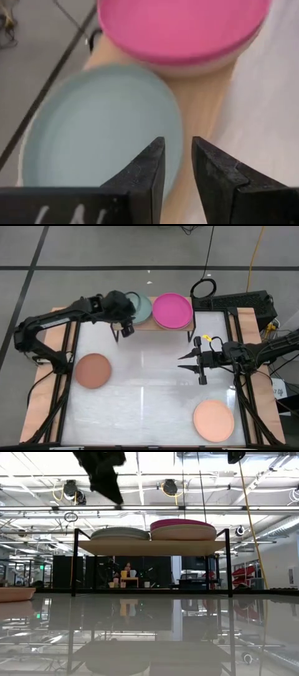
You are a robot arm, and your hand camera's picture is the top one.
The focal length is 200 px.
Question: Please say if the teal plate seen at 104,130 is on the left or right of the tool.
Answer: left

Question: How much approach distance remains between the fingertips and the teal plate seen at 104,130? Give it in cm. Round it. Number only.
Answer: 12

